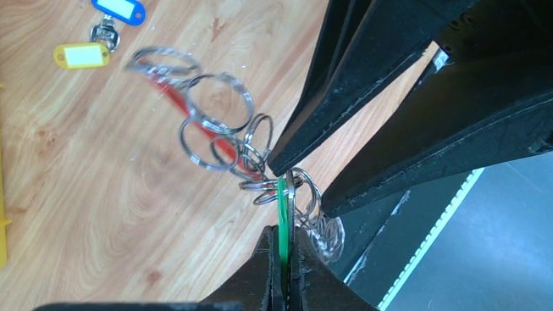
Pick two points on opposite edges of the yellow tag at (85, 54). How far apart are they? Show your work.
Actual span: about 4.9 cm
Edges: (54, 57), (108, 53)
Span in pixels = sqrt((108 - 54)^2 + (57 - 53)^2) = 54 px
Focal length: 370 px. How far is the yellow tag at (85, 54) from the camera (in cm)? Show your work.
Distance = focal length * actual span / span in pixels = 370 * 4.9 / 54 = 33.6 cm
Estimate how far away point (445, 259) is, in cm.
44.4
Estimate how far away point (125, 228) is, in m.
0.37
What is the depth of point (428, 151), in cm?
10.9
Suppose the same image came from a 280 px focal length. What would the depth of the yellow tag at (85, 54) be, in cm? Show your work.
Distance = focal length * actual span / span in pixels = 280 * 4.9 / 54 = 25.4 cm
